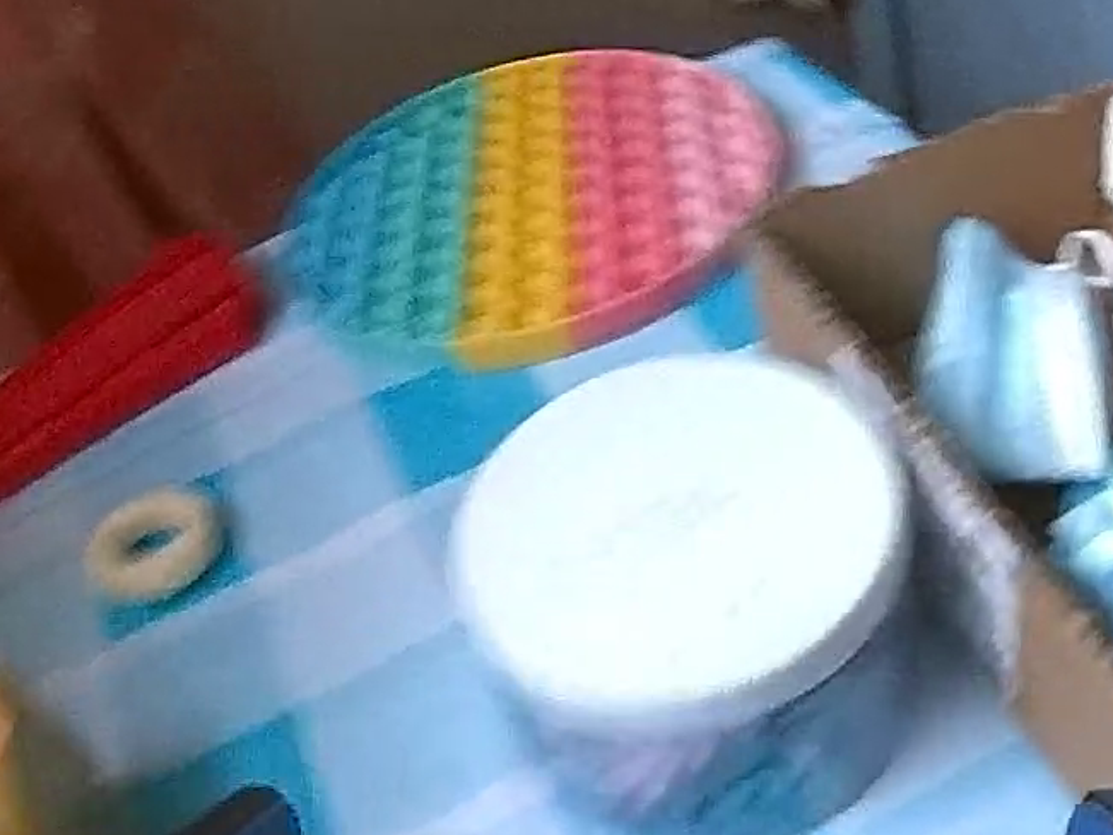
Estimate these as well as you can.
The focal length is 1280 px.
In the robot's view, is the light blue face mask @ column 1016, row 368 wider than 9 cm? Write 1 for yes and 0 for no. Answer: 0
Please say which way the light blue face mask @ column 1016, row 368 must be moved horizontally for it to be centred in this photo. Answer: Left.
